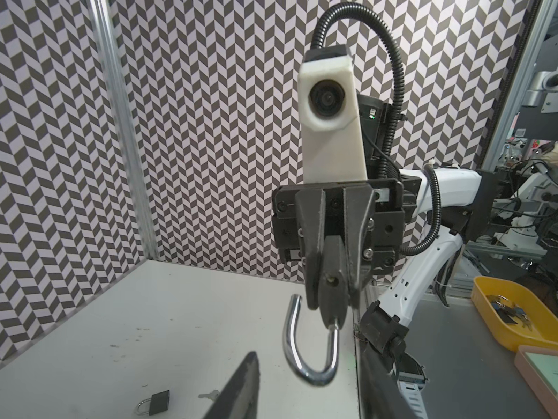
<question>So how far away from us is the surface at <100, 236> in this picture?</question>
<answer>It's about 727 millimeters away.</answer>
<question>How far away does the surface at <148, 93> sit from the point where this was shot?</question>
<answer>733 millimeters, roughly.</answer>
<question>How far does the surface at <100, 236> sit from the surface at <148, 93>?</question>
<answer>About 402 millimeters apart.</answer>
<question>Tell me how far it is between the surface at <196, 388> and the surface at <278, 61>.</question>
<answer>I'd say 715 millimeters.</answer>
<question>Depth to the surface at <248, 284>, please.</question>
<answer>It's 735 millimeters away.</answer>
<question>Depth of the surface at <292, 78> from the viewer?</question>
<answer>634 millimeters, roughly.</answer>
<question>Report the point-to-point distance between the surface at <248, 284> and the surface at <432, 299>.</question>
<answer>roughly 580 millimeters</answer>
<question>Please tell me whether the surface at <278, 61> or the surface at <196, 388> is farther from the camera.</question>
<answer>Farther: the surface at <278, 61></answer>
